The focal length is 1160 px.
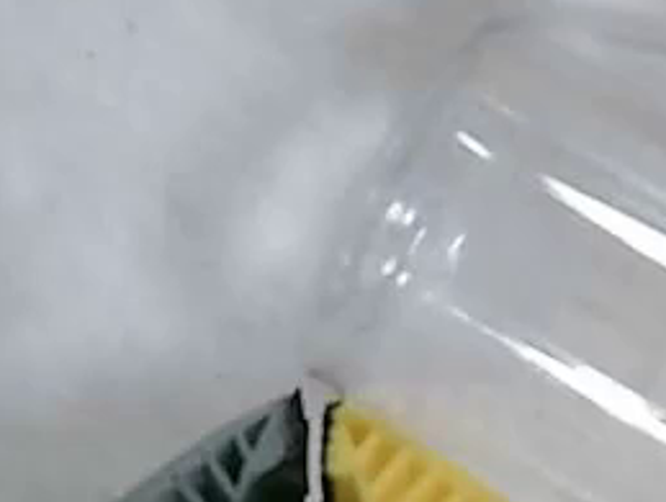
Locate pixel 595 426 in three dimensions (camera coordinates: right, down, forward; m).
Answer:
(0.030, 0.020, 0.132)

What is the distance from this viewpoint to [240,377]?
148mm

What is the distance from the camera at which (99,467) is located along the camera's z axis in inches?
5.88

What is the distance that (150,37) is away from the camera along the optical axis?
15.7 centimetres

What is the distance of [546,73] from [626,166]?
0.016 metres

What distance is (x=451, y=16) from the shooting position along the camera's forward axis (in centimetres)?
15.0

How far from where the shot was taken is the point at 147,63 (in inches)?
6.15

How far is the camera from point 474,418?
0.443 feet

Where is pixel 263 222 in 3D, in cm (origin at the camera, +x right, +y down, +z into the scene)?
(-0.9, -0.4, 15.0)

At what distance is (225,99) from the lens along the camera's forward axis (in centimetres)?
15.4

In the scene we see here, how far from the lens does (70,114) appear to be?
0.157 metres

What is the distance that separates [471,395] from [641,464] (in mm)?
21

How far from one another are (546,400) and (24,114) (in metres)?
0.079

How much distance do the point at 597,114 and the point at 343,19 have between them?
3.5cm

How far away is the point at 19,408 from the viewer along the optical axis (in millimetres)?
152

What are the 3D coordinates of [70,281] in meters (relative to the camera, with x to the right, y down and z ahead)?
(-0.034, 0.004, 0.154)

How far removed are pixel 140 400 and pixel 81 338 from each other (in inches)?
0.45
